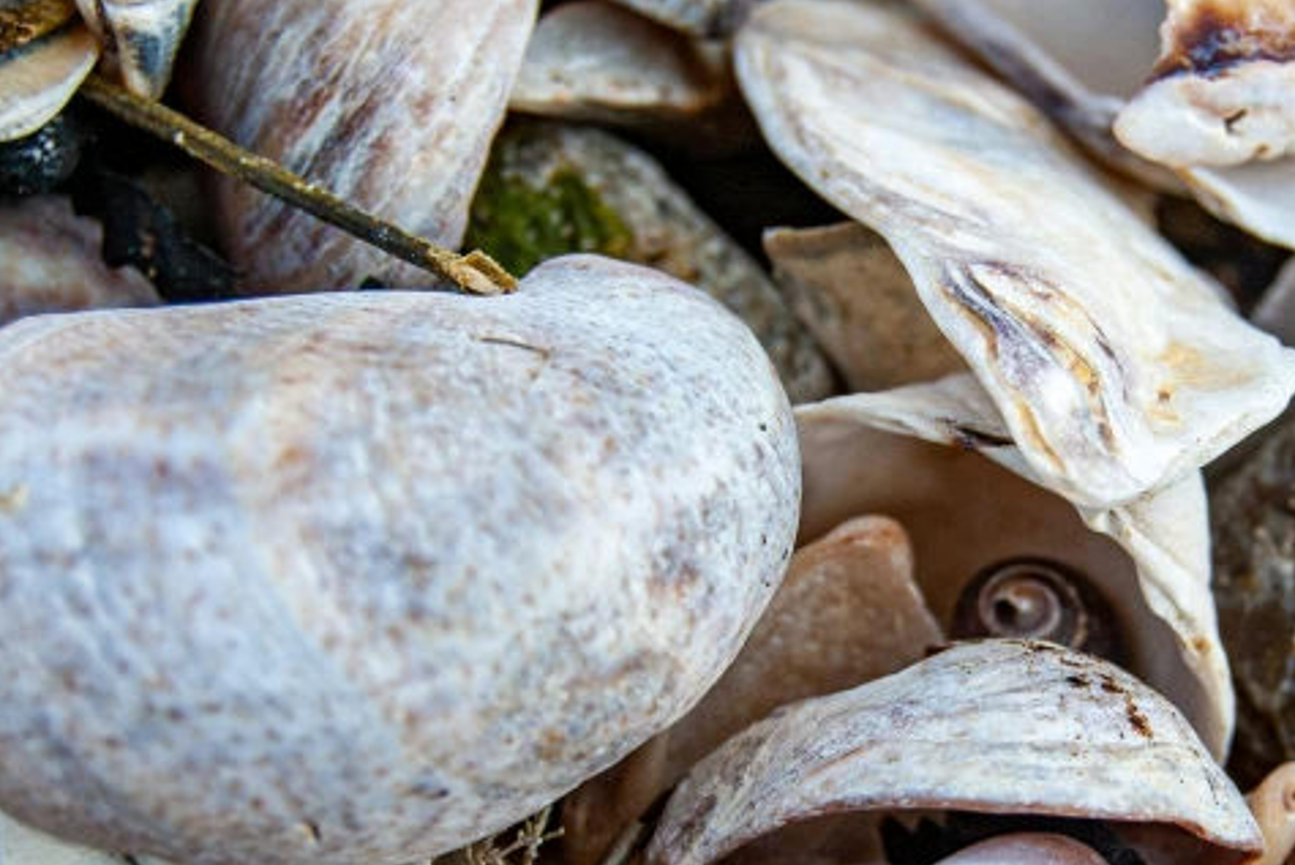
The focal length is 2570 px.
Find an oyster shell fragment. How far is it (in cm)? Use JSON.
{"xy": [1012, 249], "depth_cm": 12.6}
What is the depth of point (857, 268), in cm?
13.9
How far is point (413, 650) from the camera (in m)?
0.11
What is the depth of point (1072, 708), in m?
0.12
